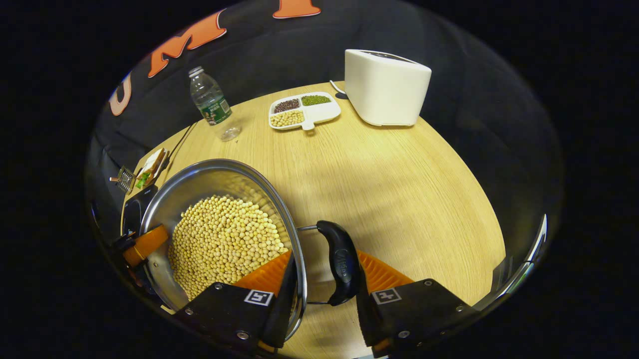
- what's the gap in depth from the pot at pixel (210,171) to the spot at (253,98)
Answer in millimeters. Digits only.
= 228
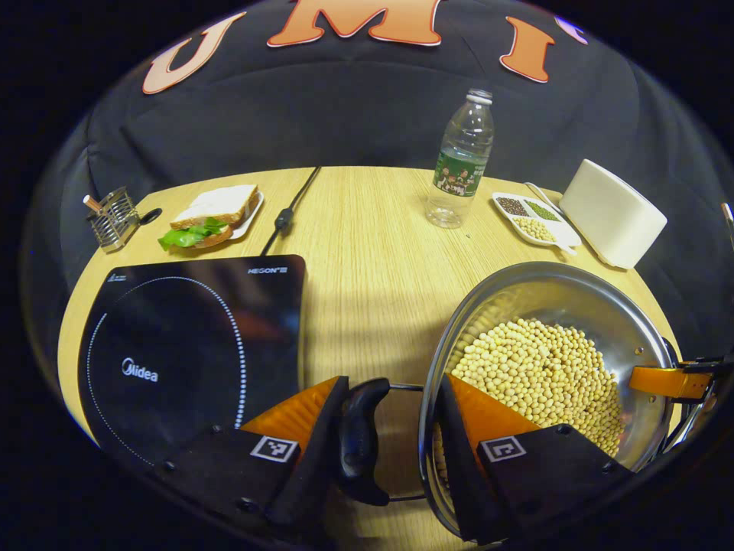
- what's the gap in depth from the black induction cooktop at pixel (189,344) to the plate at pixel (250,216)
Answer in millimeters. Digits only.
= 168
